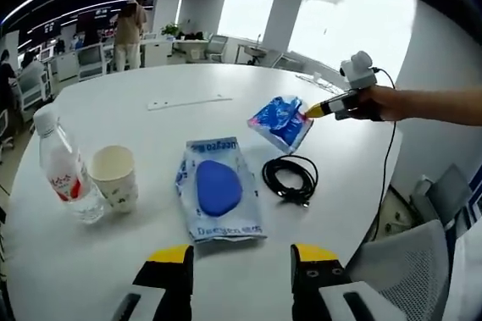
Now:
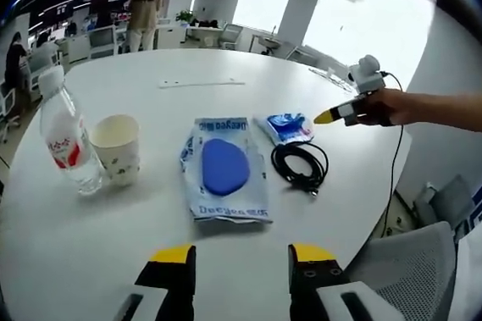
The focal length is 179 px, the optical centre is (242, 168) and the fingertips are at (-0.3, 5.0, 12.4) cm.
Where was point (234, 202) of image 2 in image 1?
[229, 221]
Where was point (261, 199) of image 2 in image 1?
[255, 216]
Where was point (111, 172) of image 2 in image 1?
[112, 201]
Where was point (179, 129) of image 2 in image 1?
[171, 151]
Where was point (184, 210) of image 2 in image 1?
[183, 232]
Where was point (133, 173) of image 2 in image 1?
[132, 201]
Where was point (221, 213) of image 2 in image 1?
[218, 233]
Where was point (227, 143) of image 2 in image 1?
[219, 164]
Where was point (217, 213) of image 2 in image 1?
[214, 234]
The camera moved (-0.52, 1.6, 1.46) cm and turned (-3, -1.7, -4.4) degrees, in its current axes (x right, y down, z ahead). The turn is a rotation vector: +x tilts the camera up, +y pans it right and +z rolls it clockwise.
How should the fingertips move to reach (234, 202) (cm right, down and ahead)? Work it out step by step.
Match in image 1: (229, 221)
Lens distortion: small
With the camera's turn undone = (229, 221) rotated by (3, 1.7, 4.4) degrees = (231, 210)
Parallax in y = 210 - 202 = 8 px, too small to triangulate
Depth ≈ 23.7 cm
Right of the camera = (x - centre x) * depth / focal length = (234 - 242) * 23.7 / 179 = -1.1 cm
Down from the camera = (y - centre y) * depth / focal length = (202 - 168) * 23.7 / 179 = 4.5 cm
From the fingertips = (right, down, depth) - fingertips = (-1.1, 4.5, 23.7) - (-0.3, 5.0, 12.4) = (-0.8, -0.5, 11.3) cm
Between the fingers? no
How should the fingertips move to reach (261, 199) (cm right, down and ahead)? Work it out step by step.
Match in image 1: (255, 216)
Lens distortion: small
With the camera's turn undone = (255, 216) rotated by (3, 1.7, 4.4) degrees = (257, 207)
Parallax in y = 207 - 199 = 8 px, too small to triangulate
Depth ≈ 25.7 cm
Right of the camera = (x - centre x) * depth / focal length = (261 - 242) * 25.7 / 179 = 2.7 cm
Down from the camera = (y - centre y) * depth / focal length = (199 - 168) * 25.7 / 179 = 4.5 cm
From the fingertips = (right, down, depth) - fingertips = (2.7, 4.5, 25.7) - (-0.3, 5.0, 12.4) = (3.0, -0.5, 13.3) cm
Between the fingers? no
